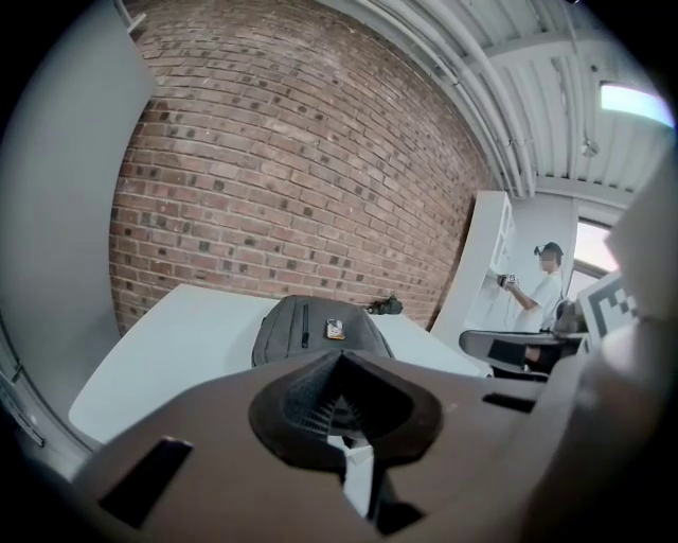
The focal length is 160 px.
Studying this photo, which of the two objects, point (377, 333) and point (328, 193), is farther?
point (328, 193)

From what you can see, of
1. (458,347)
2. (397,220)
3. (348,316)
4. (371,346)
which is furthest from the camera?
(458,347)

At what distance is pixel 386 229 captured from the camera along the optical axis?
0.842 meters

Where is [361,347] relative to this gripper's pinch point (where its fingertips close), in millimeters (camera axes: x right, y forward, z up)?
(44, 224, -114)

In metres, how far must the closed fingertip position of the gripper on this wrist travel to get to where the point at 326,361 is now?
0.023

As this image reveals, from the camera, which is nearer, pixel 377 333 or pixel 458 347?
pixel 377 333

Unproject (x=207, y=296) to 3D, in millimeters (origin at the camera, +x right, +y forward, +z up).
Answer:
(-502, 510, -94)

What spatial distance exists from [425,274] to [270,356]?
1.164 meters

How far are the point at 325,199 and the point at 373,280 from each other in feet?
1.673

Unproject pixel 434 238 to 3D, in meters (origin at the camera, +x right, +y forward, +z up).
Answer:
(0.700, 1.047, 0.245)

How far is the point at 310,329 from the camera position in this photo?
376 millimetres

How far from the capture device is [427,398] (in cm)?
4.5

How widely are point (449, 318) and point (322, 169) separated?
1.453m

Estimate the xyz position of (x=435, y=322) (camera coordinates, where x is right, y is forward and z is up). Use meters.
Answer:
(0.893, 1.298, -0.468)

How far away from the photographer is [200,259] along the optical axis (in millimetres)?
517

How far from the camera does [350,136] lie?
606 millimetres

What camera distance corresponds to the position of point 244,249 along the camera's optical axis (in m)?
0.583

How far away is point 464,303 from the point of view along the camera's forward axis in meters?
1.108

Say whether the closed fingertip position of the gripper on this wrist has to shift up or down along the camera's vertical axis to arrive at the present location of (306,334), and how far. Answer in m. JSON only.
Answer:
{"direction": "down", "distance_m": 0.094}

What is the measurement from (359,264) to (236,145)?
0.763 m

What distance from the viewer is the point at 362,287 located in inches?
35.10

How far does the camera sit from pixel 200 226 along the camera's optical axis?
485 millimetres

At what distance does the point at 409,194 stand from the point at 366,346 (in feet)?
2.860

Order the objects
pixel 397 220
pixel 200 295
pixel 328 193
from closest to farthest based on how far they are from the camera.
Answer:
pixel 200 295
pixel 328 193
pixel 397 220

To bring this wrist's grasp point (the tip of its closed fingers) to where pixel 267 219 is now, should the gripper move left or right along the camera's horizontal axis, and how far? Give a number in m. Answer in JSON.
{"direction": "left", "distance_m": 0.288}

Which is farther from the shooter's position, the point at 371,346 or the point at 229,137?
the point at 229,137

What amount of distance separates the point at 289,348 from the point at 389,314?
0.759 meters
